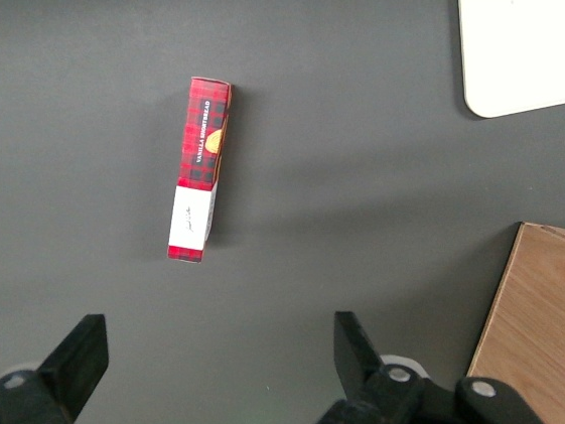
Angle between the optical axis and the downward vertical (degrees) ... 17
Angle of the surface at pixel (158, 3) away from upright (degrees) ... 90
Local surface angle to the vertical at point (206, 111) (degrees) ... 86
